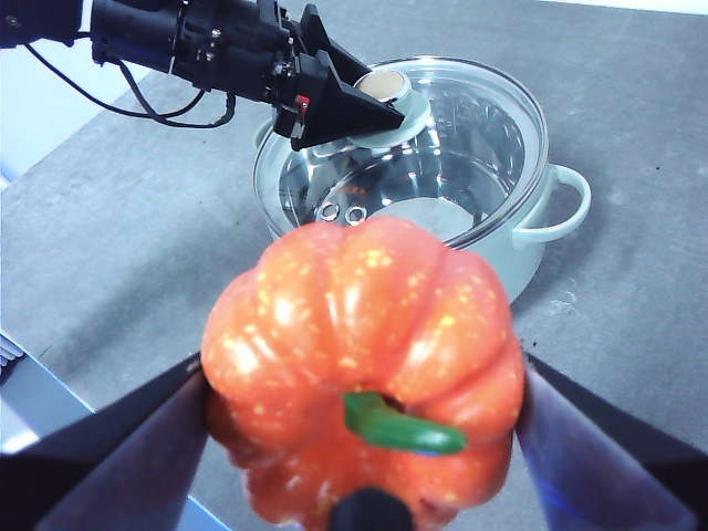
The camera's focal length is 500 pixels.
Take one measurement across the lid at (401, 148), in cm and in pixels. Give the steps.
True span ≈ 24.5 cm
Edge pixels: (264, 140), (546, 158)
Apparent span = √((546 - 264)² + (158 - 140)²) = 283 px
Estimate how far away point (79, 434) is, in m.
0.076
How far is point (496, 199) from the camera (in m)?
0.480
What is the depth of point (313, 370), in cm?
9.1
